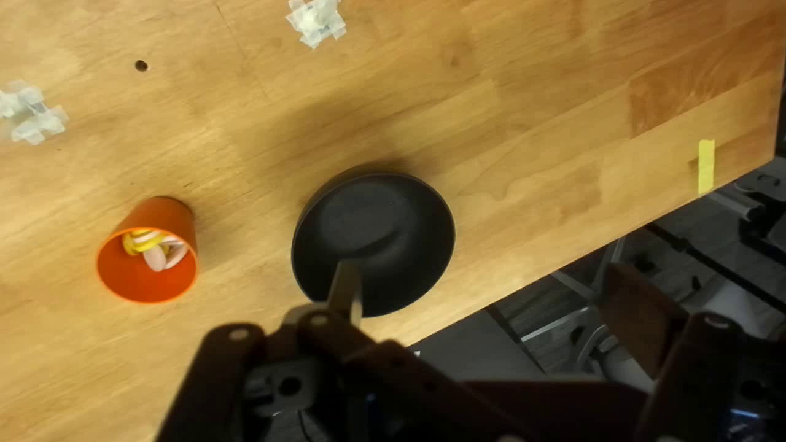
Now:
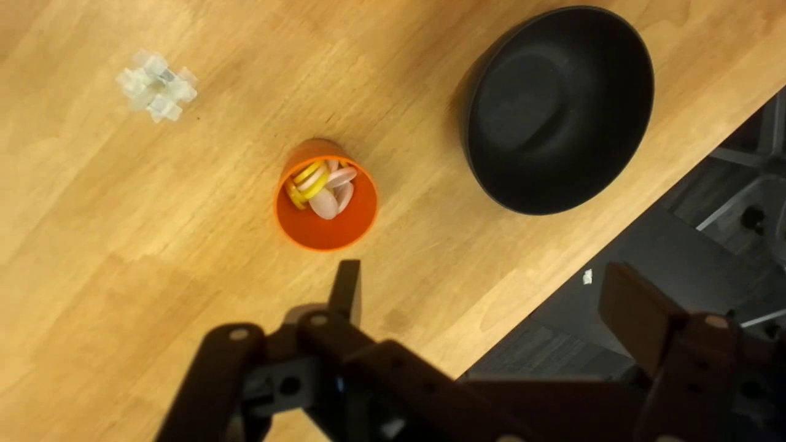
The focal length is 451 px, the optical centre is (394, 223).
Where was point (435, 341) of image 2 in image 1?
hidden
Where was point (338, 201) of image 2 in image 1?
[167, 259]
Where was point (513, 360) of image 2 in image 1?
hidden
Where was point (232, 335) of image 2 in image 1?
on the gripper
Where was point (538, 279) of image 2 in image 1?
hidden
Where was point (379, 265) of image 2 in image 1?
[200, 314]
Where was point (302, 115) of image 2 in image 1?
[162, 174]
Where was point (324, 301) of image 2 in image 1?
[137, 333]
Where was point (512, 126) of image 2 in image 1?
[349, 235]
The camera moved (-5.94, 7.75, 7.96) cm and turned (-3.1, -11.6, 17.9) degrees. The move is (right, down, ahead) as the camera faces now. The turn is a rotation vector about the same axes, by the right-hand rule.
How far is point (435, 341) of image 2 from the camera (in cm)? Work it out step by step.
Same point in image 1: hidden, so can't triangulate
Depth ≈ 53.8 cm
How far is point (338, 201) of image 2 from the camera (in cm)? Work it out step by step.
Same point in image 1: (167, 259)
Lens distortion: small
Corrected for the turn = (167, 259) rotated by (3.1, 11.6, -17.9) degrees = (288, 282)
Disparity in y = 282 − 201 = 81 px
Pixels from centre = 282 − 223 = 59 px
Depth = (focal length × move down − pixels from centre × move ahead) / disparity = (451 × 7.75 − 59 × 7.96) / 81 = (3495.25 − 469.64) / 81 = 3025.61 / 81 = 37.4 cm
